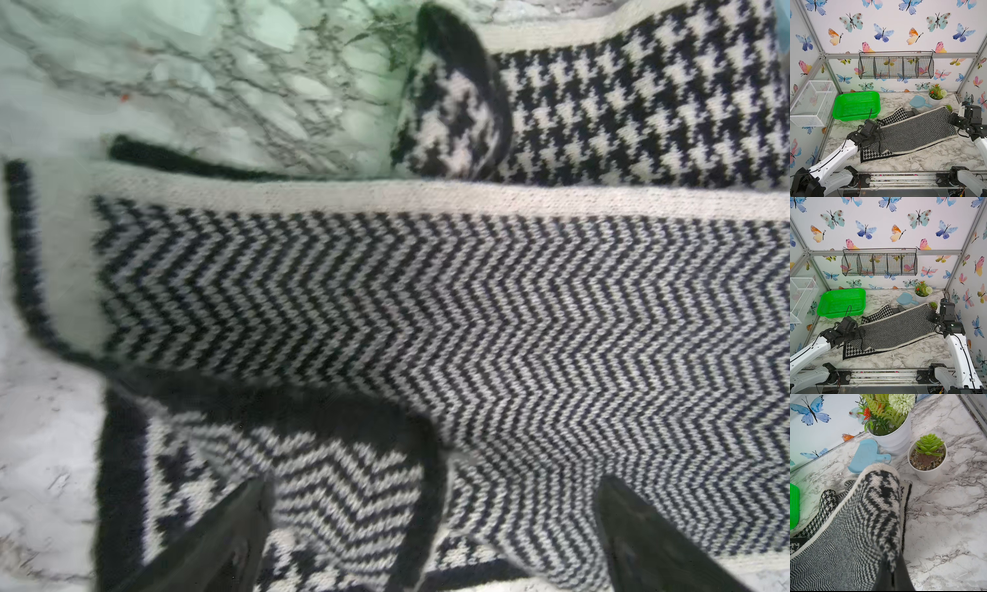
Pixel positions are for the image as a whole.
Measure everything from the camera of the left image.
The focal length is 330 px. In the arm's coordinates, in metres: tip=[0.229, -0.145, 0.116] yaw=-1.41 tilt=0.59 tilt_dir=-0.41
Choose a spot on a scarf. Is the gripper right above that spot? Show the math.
Scarf: pixel (512, 306)
Going straight down, the gripper lands at: (375, 414)
Gap right in the picture ≈ 0.070 m
Gap up in the picture ≈ 0.048 m
Picture right, in the arm's axes = (cos(yaw), sin(yaw)) = (cos(-1.41), sin(-1.41)) = (0.160, -0.987)
Picture up, in the arm's axes = (-sin(yaw), cos(yaw)) = (0.987, 0.160)
Move = gap right × picture right + gap up × picture up = 0.070 × (0.160, -0.987) + 0.048 × (0.987, 0.160) = (0.059, -0.061) m
Target = tip + move = (0.229, -0.145) + (0.059, -0.061) = (0.288, -0.206) m
Distance to move = √(0.059² + (-0.061)²) = 0.085 m
Lined up (within 0.02 m)? 0.085 ≥ 0.02, so no
